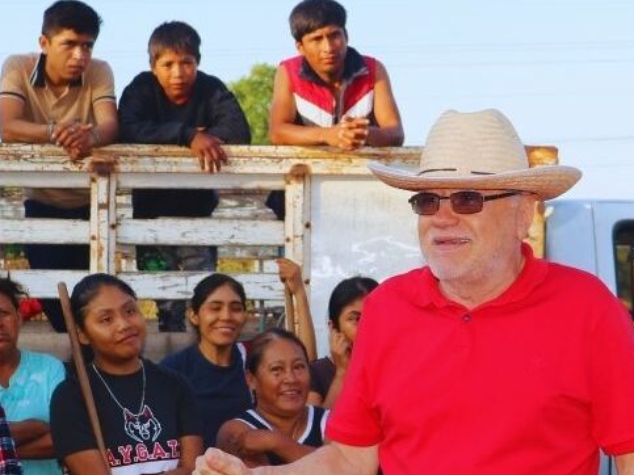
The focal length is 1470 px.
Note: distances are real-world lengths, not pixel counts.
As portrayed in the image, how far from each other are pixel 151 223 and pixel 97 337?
100 centimetres

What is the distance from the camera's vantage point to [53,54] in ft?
23.6

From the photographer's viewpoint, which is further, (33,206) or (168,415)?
(33,206)

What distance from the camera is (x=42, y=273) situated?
6386 mm

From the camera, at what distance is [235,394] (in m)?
6.05

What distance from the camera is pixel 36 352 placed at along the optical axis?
6226 mm

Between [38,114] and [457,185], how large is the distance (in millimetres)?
4015

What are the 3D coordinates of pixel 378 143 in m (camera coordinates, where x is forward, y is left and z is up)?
(6.98, -0.29, 0.45)

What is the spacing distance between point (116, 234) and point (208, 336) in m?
0.69

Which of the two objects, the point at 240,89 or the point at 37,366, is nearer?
the point at 37,366

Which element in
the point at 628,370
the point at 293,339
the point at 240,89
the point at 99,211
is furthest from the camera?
the point at 240,89

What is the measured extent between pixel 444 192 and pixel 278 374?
1855 millimetres

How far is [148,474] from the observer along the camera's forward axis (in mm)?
5442

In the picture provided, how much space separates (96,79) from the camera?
7205mm

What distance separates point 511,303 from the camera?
136 inches

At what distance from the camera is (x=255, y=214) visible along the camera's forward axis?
6737 millimetres

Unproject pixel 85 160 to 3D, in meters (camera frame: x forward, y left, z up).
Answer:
(6.42, 1.00, 0.33)

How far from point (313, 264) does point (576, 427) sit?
3.18 m

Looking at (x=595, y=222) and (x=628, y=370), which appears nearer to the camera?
(x=628, y=370)

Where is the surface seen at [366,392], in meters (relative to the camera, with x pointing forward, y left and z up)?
(3.59, -0.12, -0.38)

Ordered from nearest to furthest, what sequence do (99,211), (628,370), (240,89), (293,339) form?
1. (628,370)
2. (293,339)
3. (99,211)
4. (240,89)

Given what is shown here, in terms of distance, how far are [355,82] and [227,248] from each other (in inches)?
49.9

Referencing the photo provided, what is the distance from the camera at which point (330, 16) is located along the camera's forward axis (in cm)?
737
